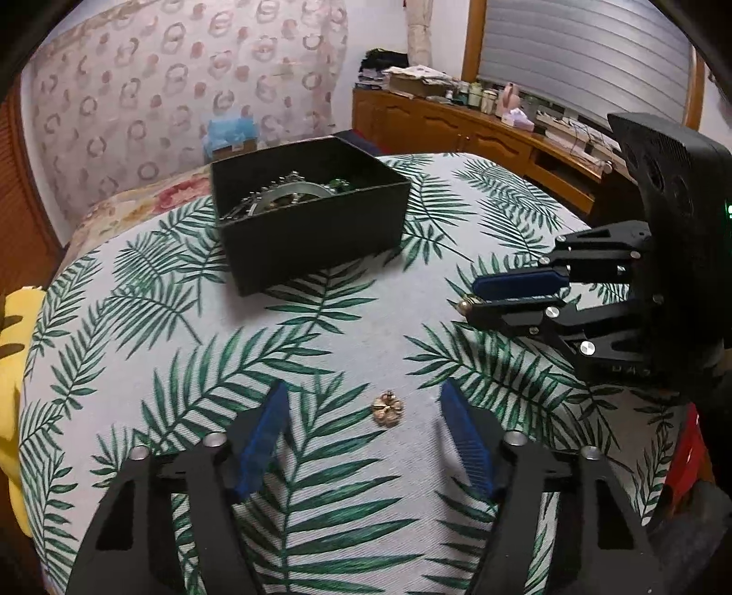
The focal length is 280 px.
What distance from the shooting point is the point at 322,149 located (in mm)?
241

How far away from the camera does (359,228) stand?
18.2cm

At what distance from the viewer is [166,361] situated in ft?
0.456

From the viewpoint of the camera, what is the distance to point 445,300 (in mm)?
185

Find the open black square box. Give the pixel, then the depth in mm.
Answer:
(316, 229), 165 mm

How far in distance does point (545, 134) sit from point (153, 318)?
1.832 m

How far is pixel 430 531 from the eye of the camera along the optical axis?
0.311 ft

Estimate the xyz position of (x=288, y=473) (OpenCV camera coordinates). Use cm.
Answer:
(-3.5, 7.4, 11.0)

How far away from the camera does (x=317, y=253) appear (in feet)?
0.593

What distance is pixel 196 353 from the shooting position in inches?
5.71

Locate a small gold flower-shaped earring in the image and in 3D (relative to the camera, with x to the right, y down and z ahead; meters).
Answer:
(388, 408), at (0.011, 0.046, 0.130)

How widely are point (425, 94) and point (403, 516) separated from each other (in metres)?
1.861

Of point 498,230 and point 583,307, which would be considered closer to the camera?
point 583,307

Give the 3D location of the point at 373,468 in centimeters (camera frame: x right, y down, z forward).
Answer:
(0.3, 7.2, 11.5)

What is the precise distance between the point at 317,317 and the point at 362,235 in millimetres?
65

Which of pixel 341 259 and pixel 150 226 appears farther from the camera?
pixel 150 226

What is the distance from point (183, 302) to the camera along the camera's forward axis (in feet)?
0.553

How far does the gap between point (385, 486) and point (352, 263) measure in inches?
5.82

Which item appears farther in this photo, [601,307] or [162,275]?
[162,275]
